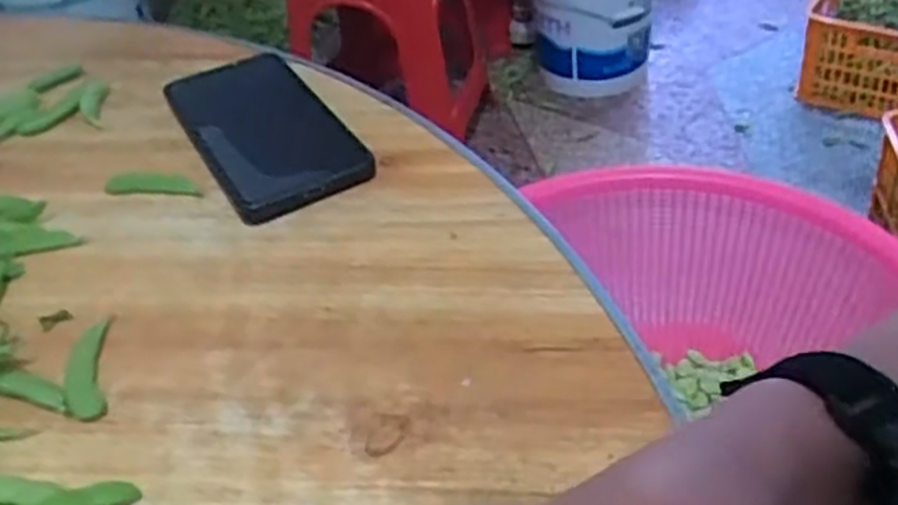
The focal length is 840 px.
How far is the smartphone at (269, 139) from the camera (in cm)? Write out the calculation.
Edge pixels: (226, 64), (313, 203)
Real size across the line of sight ~ 9.7 cm
Apparent size = sqrt((313 - 226)**2 + (203 - 64)**2) = 164 px
Depth = focal length * real size / apparent size = 840 * 9.7 / 164 = 49.7 cm
